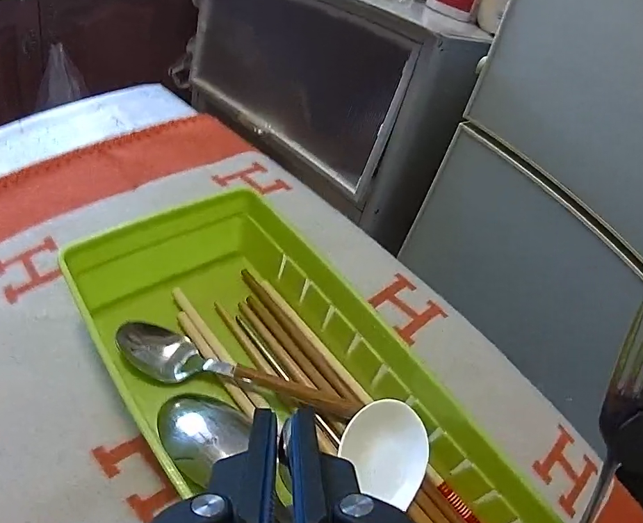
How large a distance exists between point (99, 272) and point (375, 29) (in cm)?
56.5

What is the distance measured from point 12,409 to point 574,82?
2.016ft

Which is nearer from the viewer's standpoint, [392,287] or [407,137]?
[392,287]

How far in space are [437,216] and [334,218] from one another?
0.39 metres

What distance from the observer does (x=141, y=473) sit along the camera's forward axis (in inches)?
6.33

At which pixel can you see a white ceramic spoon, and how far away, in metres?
(384, 451), 0.176 metres

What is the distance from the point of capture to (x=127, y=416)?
0.18 metres

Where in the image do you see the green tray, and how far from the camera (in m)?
[227, 208], 0.243 m

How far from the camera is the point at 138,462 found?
0.16 m

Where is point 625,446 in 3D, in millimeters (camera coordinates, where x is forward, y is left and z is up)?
(97, -95, -53)

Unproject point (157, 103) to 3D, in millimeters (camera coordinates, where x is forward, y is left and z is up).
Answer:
(403, 167, 169)

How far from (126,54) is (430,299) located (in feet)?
2.98

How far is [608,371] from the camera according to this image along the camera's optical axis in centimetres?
50.3

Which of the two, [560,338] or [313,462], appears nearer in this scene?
[313,462]

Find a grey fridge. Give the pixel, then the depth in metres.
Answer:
(609,180), 0.442 metres

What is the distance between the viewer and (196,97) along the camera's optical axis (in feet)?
3.29

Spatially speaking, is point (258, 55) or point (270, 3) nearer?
point (270, 3)

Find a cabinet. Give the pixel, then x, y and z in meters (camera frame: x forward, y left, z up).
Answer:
[318, 75], at (0.703, 0.001, 0.327)

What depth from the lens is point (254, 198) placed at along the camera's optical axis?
243 mm

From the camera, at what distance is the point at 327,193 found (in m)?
0.80

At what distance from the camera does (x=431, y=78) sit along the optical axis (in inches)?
22.49

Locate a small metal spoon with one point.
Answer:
(288, 448)
